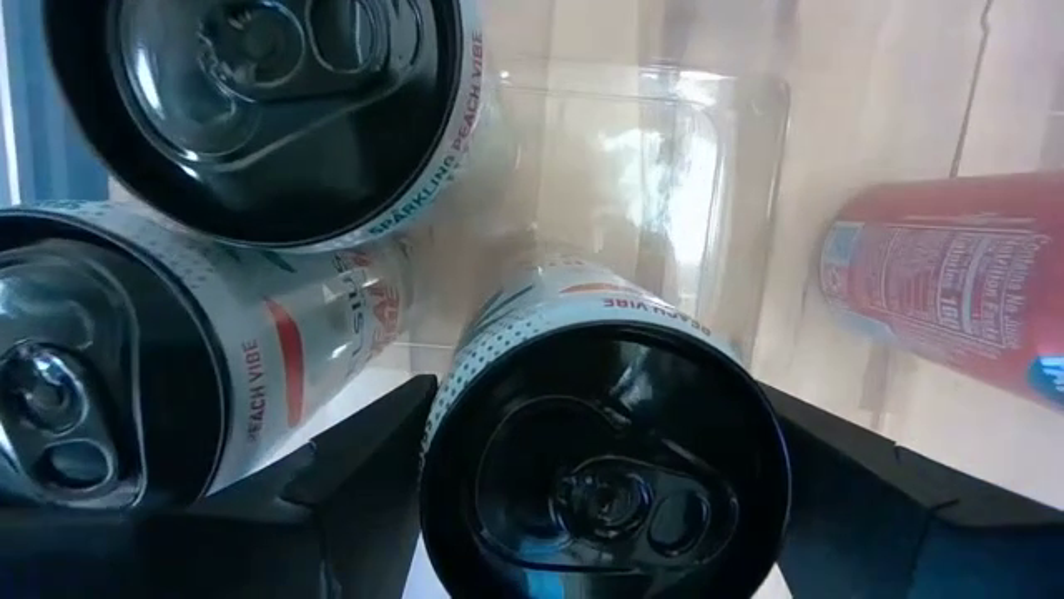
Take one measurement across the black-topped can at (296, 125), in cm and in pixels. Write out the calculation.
True size ≈ 5.2 cm
Edge pixels: (80, 125), (476, 125)
Apparent size = 476 − 80 = 396 px
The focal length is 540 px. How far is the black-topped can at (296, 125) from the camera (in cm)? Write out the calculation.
Depth = focal length × true size ÷ apparent size = 540 × 5.2 ÷ 396 = 7.1 cm
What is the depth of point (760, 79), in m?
0.22
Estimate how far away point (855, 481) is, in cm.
6.9
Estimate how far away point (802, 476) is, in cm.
8.1
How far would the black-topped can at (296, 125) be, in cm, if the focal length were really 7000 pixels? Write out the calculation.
Depth = focal length × true size ÷ apparent size = 7000 × 5.2 ÷ 396 = 91.9 cm
